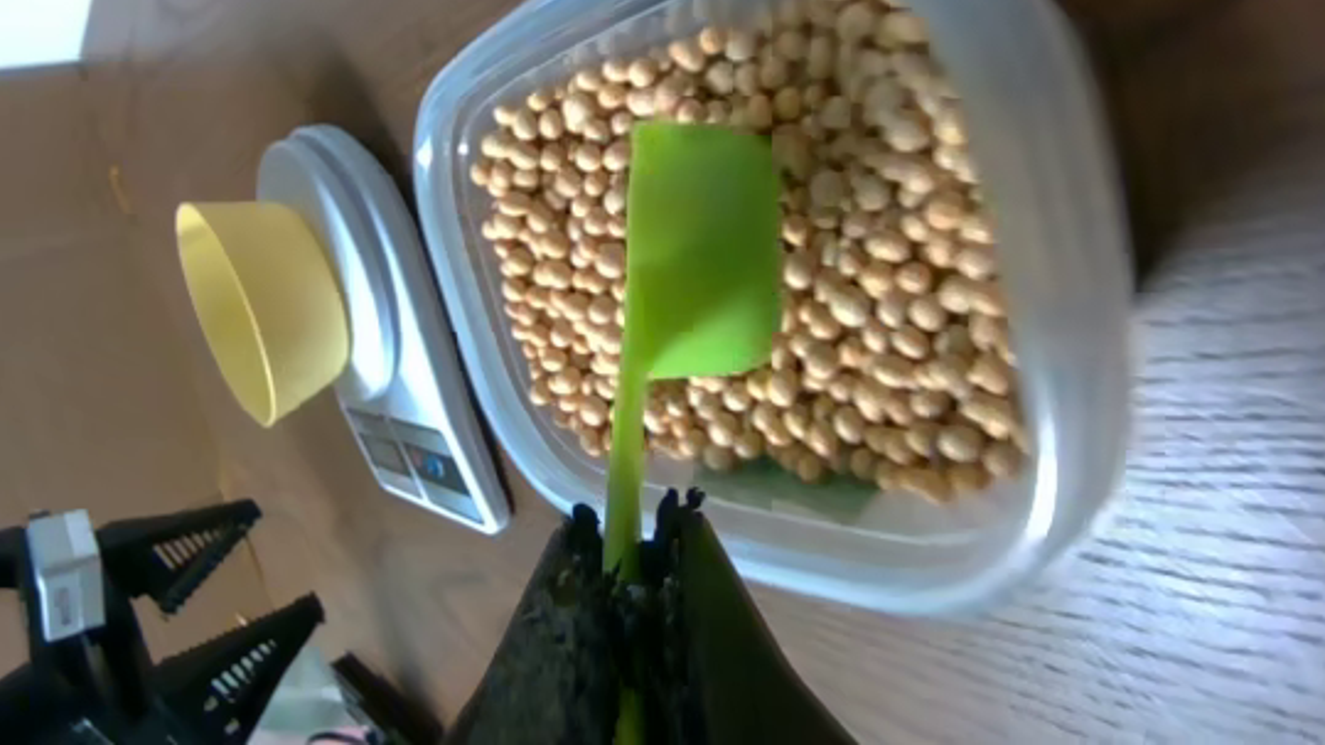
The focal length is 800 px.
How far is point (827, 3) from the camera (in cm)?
13.6
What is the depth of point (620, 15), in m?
0.14
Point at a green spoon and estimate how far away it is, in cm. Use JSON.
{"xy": [672, 325], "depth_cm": 11.7}
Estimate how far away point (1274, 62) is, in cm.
12.8
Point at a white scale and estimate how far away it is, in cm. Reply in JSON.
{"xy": [404, 397], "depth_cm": 41.2}
